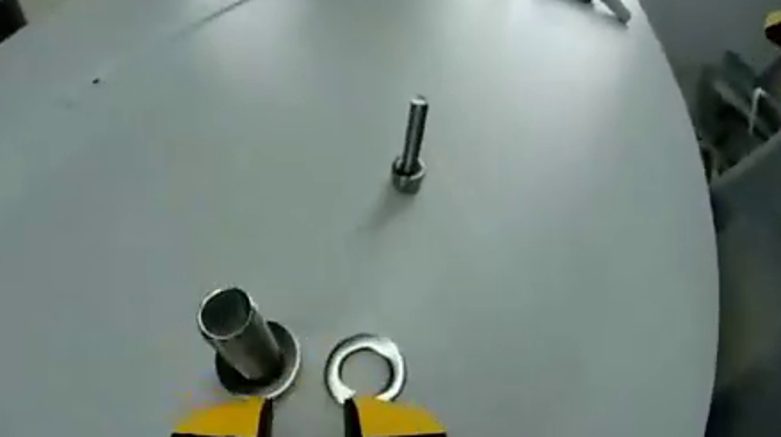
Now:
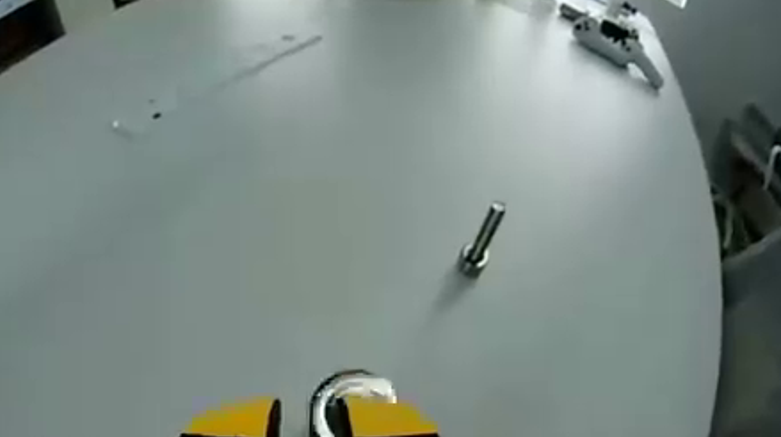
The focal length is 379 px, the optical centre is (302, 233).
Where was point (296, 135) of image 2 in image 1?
[238, 79]
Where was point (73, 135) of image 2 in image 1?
[29, 112]
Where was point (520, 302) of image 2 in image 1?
[480, 216]
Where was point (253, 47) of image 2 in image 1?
[200, 7]
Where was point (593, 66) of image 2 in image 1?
[556, 4]
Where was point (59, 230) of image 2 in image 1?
[14, 198]
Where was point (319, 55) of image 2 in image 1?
[265, 8]
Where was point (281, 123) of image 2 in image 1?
[225, 70]
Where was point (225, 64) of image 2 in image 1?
[173, 27]
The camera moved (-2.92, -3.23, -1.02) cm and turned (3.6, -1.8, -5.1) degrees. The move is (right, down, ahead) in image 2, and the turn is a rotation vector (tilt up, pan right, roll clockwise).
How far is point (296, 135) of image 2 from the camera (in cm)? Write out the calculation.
Same point in image 1: (238, 79)
Lens distortion: too large to triangulate
Estimated depth ≈ 32.8 cm
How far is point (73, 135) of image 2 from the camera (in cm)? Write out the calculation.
Same point in image 1: (29, 112)
Lens distortion: too large to triangulate
Estimated depth ≈ 36.4 cm
